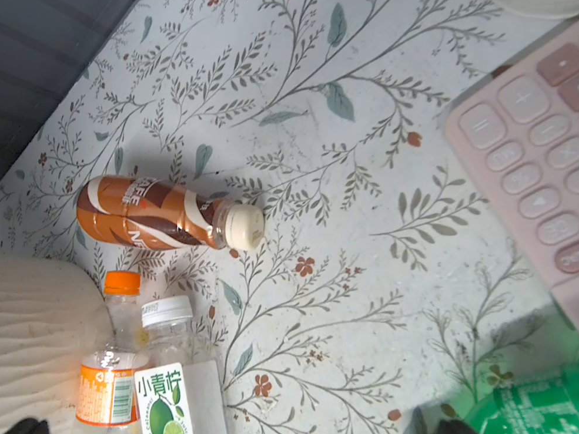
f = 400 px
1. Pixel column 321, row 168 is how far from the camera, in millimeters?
Roughly 293 millimeters.
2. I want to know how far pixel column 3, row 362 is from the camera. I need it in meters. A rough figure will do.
Roughly 0.28 meters.
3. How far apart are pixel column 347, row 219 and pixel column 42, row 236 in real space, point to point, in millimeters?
Roughly 393 millimeters.
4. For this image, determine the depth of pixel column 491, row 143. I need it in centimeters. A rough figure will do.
Roughly 23 centimeters.
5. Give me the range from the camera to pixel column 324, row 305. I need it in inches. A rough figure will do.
Roughly 11 inches.
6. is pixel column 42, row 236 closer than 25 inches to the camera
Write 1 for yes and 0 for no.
1
